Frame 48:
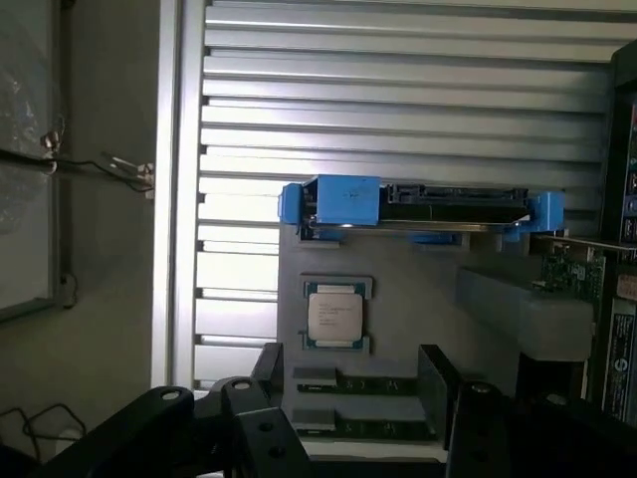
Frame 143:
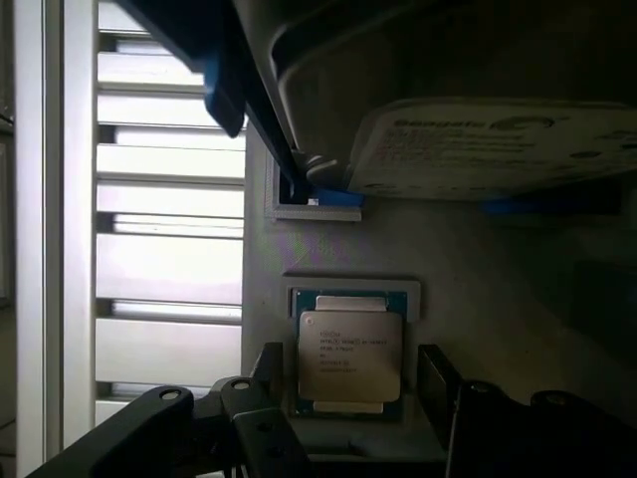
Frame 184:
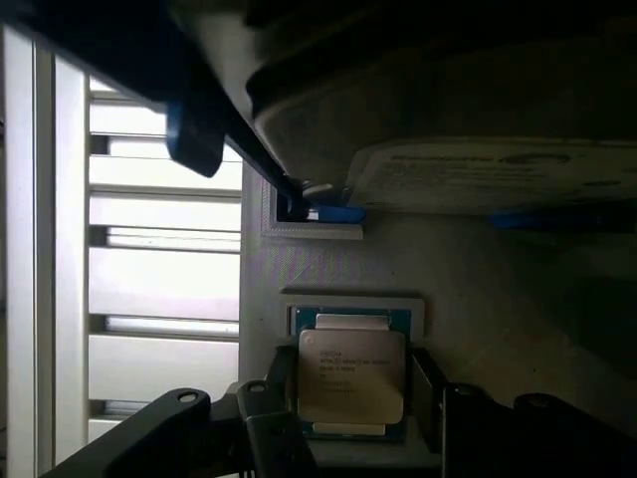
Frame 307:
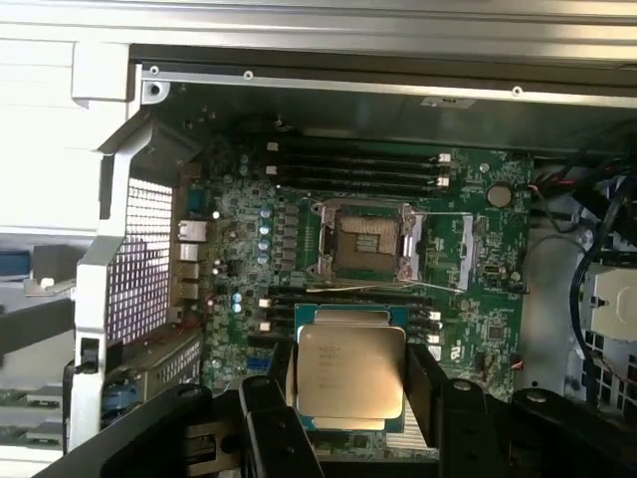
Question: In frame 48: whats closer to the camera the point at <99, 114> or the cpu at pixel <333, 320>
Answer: The cpu at pixel <333, 320>

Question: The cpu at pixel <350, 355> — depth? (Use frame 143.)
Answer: About 158 millimetres

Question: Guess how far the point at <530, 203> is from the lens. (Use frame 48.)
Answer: About 168 millimetres

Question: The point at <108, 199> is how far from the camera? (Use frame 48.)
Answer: About 1150 millimetres

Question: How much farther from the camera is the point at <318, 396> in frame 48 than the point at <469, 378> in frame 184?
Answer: 154 millimetres

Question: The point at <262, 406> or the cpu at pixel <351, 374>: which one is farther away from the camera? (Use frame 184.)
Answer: The cpu at pixel <351, 374>

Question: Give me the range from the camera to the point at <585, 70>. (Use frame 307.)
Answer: About 199 millimetres

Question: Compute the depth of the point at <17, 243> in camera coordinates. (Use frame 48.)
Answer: About 996 millimetres

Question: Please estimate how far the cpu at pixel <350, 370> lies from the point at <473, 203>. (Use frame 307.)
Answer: About 263 millimetres

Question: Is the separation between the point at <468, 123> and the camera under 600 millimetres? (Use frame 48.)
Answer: Yes

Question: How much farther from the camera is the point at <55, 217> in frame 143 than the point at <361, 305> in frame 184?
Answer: 26 millimetres

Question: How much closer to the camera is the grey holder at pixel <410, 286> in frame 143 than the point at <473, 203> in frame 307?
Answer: 191 millimetres

